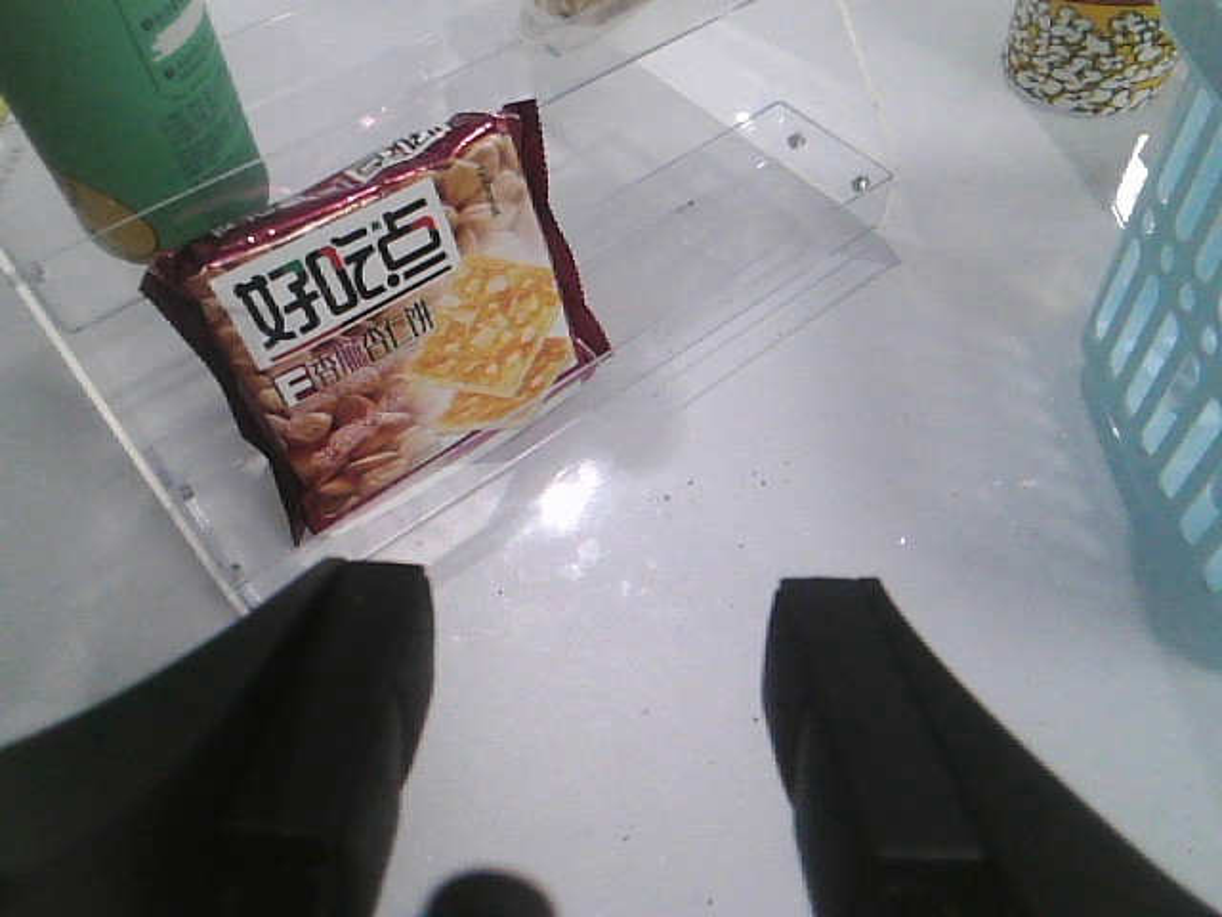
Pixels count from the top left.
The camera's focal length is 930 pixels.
Question: Looking at the snack bag at pixel (392, 316), how wide is it, in millimeters? Roughly is fine. Tell me briefly.
Answer: Roughly 136 mm.

Question: What distance is the snack bag at pixel (392, 316) from the camera at, in millimeters? Roughly is fine. Tell me briefly.
Answer: The depth is 326 mm.

